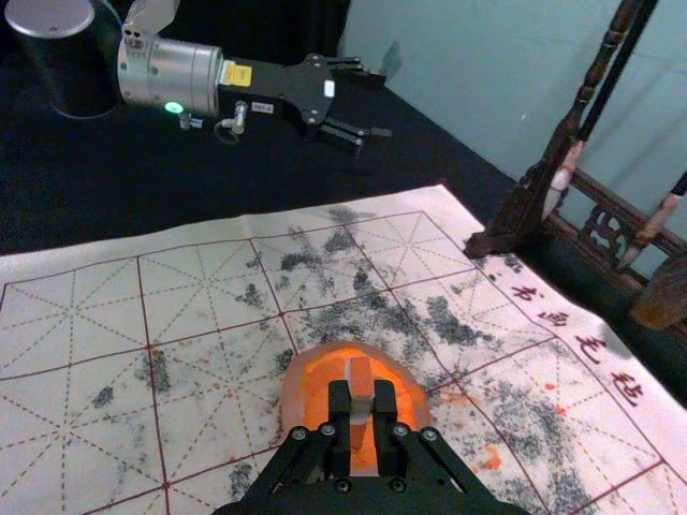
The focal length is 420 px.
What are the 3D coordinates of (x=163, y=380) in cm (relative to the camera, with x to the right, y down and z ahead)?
(-11.8, 8.2, 28.1)

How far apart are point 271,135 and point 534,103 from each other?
33.6 centimetres

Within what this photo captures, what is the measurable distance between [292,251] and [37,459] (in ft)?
0.78

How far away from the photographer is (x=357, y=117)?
0.66 metres

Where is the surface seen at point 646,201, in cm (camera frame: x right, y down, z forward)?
(30.2, -5.6, 41.3)

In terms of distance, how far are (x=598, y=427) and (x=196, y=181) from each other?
0.43 metres

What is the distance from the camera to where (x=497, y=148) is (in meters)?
0.57

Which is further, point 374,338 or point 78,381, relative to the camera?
point 374,338

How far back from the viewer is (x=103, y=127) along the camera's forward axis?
21.20 inches

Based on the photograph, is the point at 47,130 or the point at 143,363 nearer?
the point at 143,363

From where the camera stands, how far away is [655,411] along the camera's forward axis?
0.30 m

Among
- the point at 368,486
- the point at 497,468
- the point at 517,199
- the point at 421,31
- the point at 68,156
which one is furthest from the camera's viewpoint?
the point at 421,31

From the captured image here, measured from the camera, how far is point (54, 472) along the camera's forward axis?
0.760ft

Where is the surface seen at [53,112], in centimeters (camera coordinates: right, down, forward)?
(-38.2, -19.4, 55.6)

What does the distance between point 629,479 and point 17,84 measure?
834 millimetres

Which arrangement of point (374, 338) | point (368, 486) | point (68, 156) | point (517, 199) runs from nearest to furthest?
point (368, 486) < point (374, 338) < point (517, 199) < point (68, 156)

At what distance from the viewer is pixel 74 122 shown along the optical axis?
1.770 ft

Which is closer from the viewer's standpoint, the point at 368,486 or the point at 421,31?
the point at 368,486

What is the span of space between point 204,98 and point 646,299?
0.36m

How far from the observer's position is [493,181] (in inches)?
21.31

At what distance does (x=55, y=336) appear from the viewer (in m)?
0.30

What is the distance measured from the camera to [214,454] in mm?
248

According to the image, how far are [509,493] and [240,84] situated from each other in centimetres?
34.9
